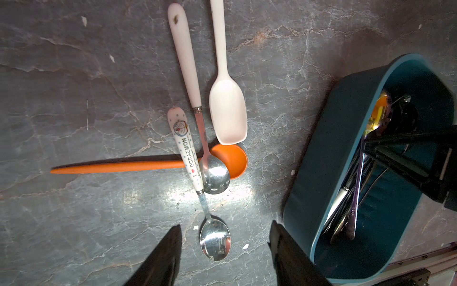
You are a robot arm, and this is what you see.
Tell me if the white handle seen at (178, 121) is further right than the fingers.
No.
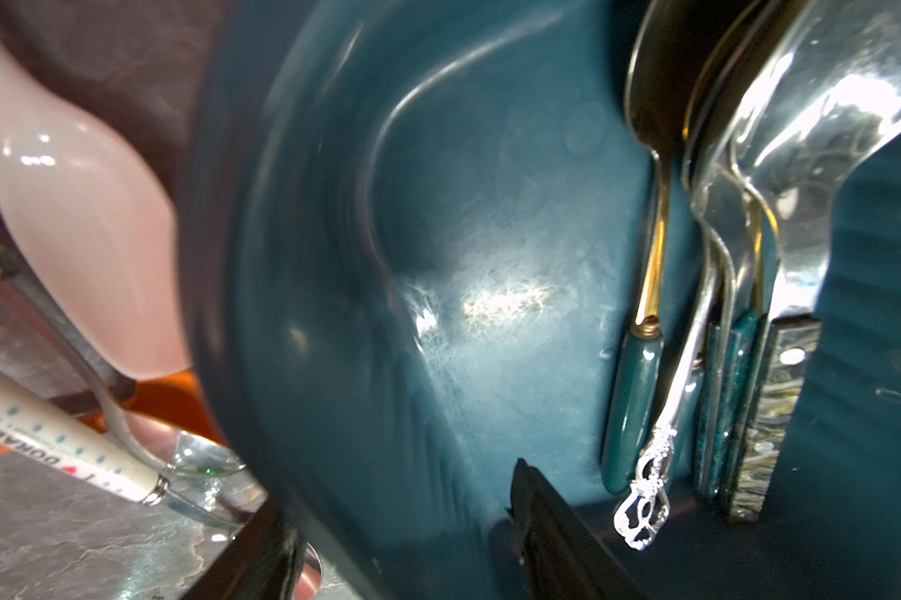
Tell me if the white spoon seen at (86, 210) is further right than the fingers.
No.
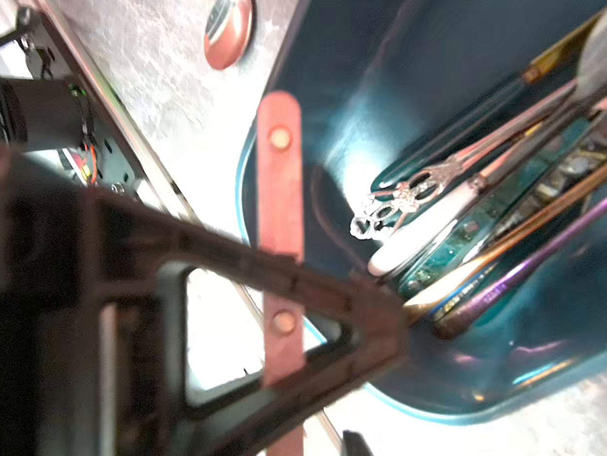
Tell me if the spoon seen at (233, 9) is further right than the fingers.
No.
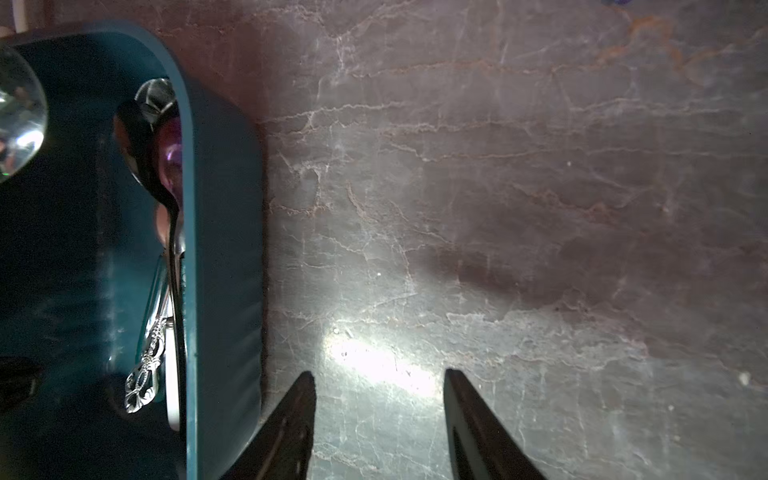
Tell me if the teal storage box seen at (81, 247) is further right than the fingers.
No.
